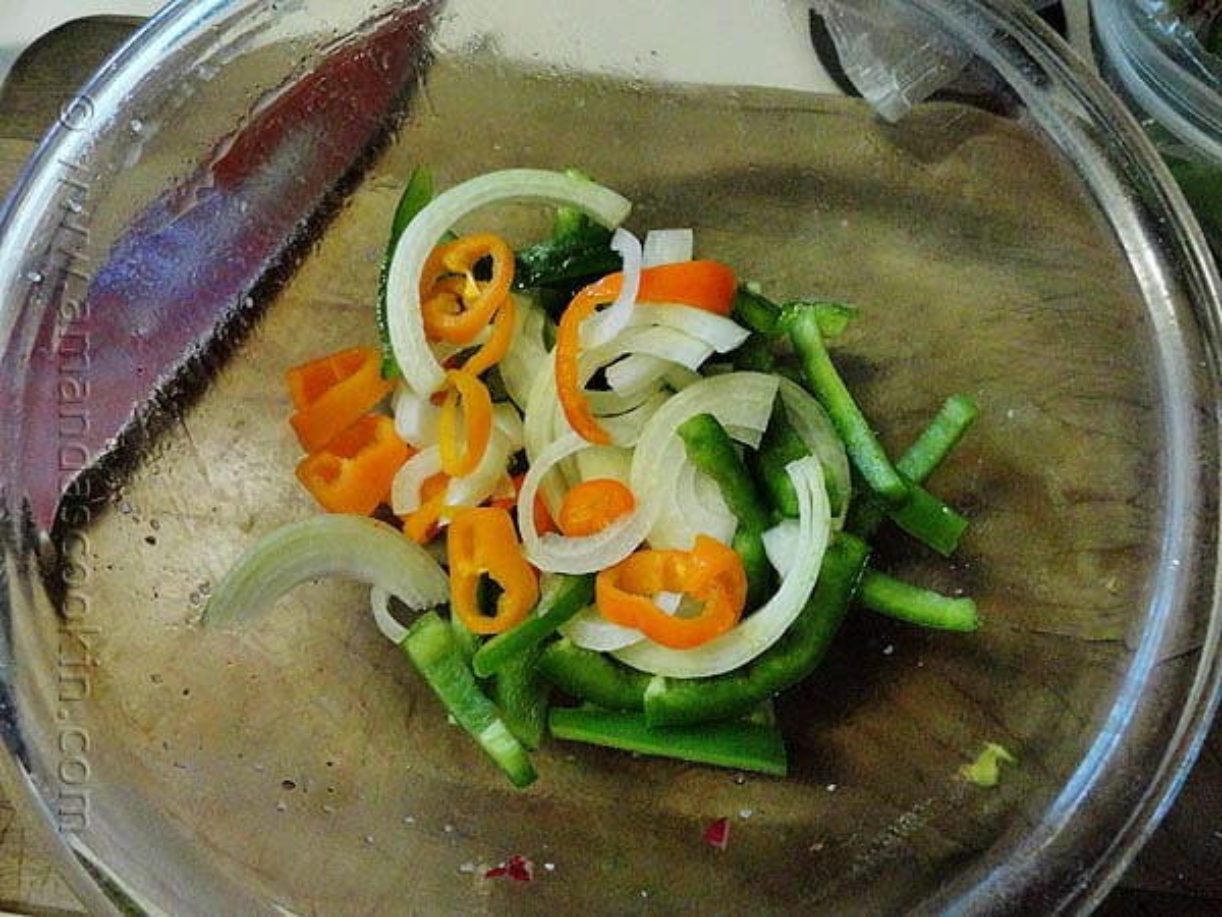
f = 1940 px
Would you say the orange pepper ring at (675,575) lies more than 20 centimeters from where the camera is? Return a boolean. True
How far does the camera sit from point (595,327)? 41.1 centimeters.
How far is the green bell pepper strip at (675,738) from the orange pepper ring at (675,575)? 3.6 centimeters.
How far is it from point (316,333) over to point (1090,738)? 19.6 centimeters.
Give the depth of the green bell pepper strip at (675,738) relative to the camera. 41.2 centimeters.
